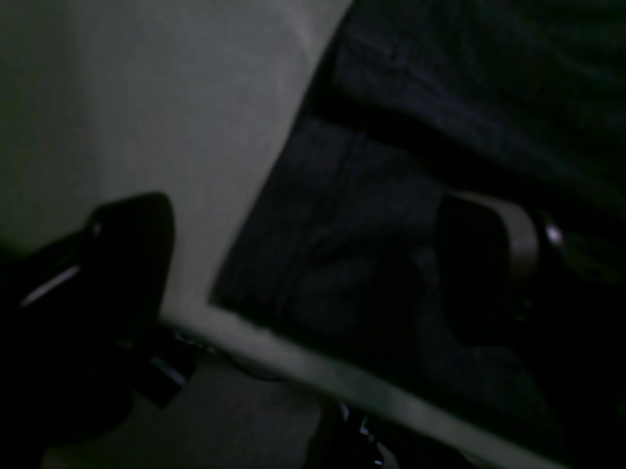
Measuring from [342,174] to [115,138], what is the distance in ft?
0.269

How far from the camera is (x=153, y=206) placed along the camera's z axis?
83 mm

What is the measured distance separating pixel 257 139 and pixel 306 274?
5.3 cm

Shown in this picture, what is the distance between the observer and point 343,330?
0.128m

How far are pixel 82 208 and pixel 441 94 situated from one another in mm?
141

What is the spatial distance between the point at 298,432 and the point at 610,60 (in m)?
0.857

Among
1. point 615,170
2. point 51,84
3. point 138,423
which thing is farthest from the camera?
point 138,423

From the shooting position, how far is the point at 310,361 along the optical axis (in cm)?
12.6

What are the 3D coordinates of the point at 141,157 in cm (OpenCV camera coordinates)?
(-6.1, -2.7, 12.5)

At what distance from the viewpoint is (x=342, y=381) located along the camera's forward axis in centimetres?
12.7

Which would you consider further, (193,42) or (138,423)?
(138,423)

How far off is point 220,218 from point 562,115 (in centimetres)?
14.8

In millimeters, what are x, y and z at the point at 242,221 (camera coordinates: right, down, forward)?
(-26, -5, 128)

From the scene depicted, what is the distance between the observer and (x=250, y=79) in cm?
13.3

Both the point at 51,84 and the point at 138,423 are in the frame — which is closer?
the point at 51,84

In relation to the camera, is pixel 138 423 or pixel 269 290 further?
pixel 138 423

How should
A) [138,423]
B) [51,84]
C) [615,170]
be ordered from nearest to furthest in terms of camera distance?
[51,84]
[615,170]
[138,423]

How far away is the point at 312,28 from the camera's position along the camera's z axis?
0.139 meters

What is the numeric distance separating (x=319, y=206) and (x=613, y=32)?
0.158m

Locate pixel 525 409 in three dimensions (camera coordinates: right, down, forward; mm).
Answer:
(81, 67, 135)

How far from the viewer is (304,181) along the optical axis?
0.132 metres

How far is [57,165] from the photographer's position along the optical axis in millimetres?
121

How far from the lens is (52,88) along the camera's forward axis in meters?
0.123
